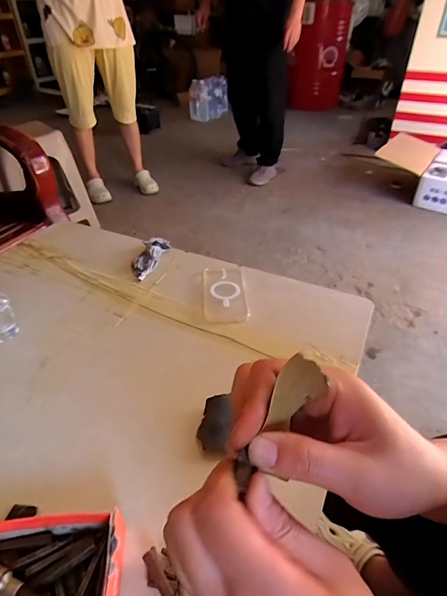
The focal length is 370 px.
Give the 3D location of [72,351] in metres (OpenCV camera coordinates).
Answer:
(-0.251, 0.088, 0.615)

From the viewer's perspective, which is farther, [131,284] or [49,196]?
[49,196]

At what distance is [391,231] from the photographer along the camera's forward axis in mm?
1699

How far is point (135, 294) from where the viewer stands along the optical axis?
0.724m

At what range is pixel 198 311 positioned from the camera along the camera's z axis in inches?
26.69

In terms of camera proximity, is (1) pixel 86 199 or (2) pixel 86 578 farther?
(1) pixel 86 199

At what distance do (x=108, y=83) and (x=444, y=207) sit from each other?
1776 mm

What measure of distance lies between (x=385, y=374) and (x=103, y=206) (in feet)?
5.390

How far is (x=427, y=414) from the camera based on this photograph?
1012mm

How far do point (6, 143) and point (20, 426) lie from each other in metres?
0.987

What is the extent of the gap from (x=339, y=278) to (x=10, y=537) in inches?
52.30

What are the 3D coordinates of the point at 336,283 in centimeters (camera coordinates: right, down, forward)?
(44.6, -5.9, 146.1)

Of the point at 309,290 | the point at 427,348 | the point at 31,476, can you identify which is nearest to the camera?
the point at 31,476

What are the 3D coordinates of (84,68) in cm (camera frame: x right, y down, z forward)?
(-65.2, -108.1, 173.8)

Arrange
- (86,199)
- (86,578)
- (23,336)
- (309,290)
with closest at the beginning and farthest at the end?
(86,578) → (23,336) → (309,290) → (86,199)

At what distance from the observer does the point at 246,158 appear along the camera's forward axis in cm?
240.5

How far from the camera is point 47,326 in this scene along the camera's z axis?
0.663 metres

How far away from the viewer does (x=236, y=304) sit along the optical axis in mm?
682

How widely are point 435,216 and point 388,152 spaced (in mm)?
419

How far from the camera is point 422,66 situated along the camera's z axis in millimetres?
2291

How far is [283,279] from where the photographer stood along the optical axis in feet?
2.479

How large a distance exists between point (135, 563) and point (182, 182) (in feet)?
6.438

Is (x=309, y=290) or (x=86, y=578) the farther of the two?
(x=309, y=290)
